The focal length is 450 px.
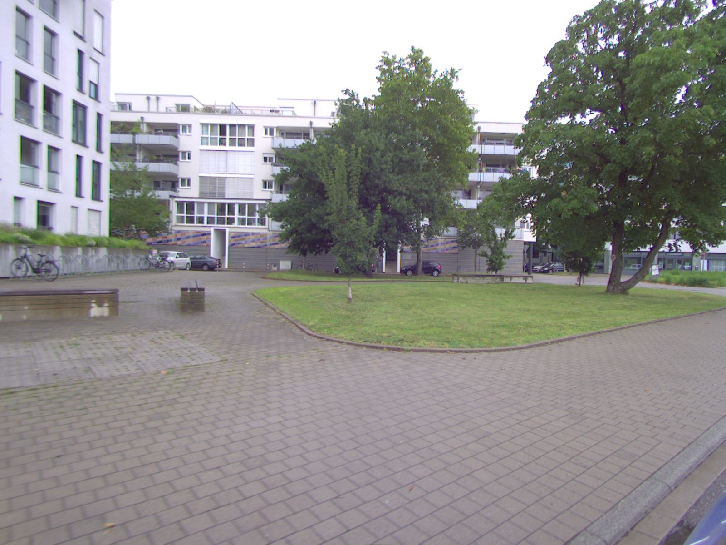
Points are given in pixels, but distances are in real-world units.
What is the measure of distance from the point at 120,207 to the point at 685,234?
36.8 metres

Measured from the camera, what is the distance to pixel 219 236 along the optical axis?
49167 mm

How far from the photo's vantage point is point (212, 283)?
61.2 ft

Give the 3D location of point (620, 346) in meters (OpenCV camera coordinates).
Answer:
(4.42, 1.23, 7.58)

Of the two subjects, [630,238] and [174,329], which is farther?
[630,238]

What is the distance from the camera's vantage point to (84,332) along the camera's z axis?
7.63 metres

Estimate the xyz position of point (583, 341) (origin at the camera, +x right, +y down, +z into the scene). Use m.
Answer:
(3.95, 1.19, 7.95)

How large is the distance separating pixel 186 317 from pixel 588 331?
26.9ft

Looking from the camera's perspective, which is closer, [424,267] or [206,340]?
[206,340]

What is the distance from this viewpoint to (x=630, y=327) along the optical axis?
958cm

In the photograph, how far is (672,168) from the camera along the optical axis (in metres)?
16.3

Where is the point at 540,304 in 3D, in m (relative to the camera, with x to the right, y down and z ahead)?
(5.69, 0.97, 14.24)

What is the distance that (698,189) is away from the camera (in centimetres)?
1666

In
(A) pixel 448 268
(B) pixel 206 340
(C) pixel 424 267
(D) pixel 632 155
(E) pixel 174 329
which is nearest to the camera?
(B) pixel 206 340

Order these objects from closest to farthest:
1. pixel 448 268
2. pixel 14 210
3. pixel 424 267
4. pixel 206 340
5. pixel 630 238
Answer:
pixel 206 340 < pixel 630 238 < pixel 14 210 < pixel 424 267 < pixel 448 268

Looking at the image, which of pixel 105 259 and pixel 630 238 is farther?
pixel 105 259

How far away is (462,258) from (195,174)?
29478mm

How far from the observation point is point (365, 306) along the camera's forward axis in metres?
11.3

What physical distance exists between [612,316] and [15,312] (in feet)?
42.7

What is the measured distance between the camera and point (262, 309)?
35.9 feet

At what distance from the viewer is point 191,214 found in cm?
5175

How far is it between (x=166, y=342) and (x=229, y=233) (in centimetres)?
4180

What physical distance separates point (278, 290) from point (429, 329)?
26.7ft
